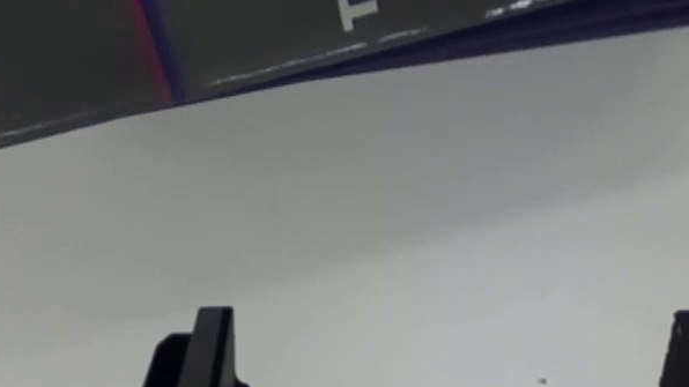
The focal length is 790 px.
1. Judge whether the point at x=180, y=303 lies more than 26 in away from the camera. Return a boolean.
false
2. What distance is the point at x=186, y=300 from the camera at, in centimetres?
32.0 cm
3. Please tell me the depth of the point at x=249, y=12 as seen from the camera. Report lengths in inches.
7.2 in
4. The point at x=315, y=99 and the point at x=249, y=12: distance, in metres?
0.114 m
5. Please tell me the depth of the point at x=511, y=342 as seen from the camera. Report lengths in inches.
13.5 in
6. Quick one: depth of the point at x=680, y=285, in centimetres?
34.1 cm
